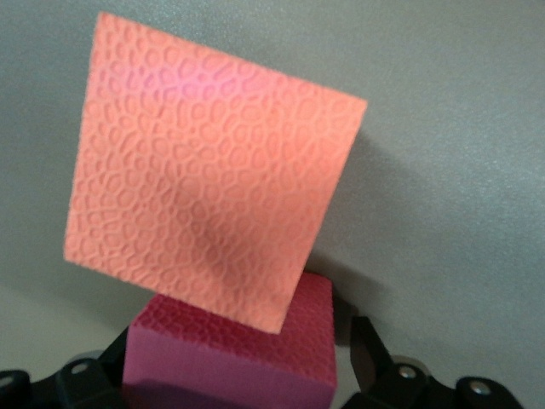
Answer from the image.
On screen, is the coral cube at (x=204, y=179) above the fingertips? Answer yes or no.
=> Yes
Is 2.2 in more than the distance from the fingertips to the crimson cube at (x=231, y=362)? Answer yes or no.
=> No
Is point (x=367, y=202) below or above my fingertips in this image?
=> Above
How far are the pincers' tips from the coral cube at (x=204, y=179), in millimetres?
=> About 114 mm
